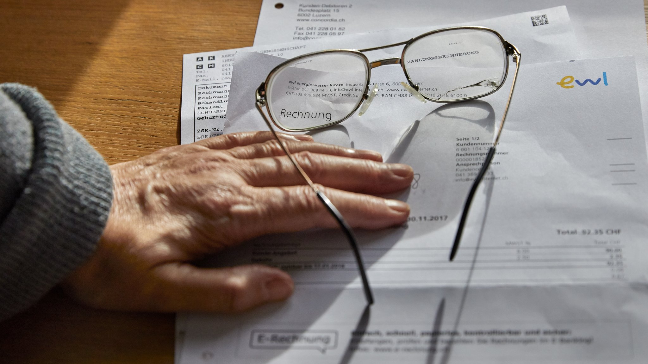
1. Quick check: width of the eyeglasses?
139 millimetres.
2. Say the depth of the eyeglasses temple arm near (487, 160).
283 millimetres.
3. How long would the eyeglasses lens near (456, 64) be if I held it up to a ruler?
54 millimetres.
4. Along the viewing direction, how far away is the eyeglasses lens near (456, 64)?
330 millimetres.
